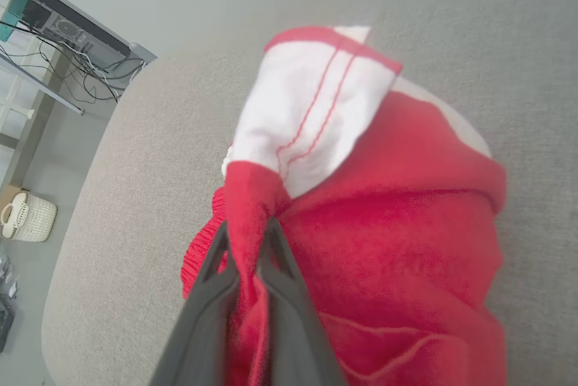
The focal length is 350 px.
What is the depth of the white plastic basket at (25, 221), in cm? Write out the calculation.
Real span ≈ 19.2 cm
Opposite edges: (19, 240), (34, 196)
Span in pixels = √((34 - 19)² + (240 - 196)²) = 46 px
Depth = focal length · real span / span in pixels = 350 · 19.2 / 46 = 146.1 cm
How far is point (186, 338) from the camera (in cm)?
6.4
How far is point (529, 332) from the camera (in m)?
0.127
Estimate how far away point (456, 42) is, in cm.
19.0
